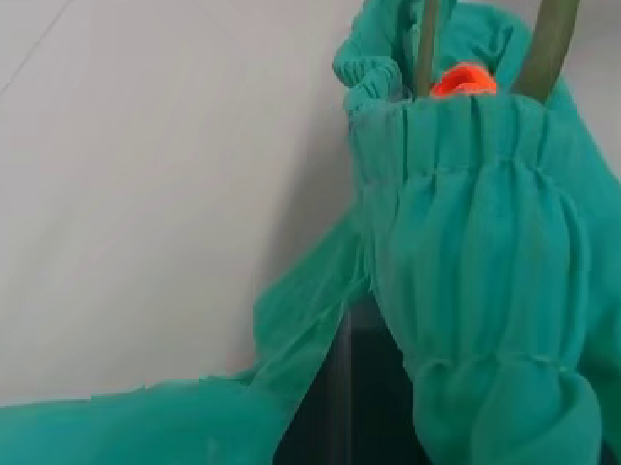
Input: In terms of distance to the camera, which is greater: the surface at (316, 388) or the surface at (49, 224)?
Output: surface at (49, 224)
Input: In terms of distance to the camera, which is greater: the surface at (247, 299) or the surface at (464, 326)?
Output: surface at (247, 299)
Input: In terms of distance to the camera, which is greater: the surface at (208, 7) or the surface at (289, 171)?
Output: surface at (208, 7)
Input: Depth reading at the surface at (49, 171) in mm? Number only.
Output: 286
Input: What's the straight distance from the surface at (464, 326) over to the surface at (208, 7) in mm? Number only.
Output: 324
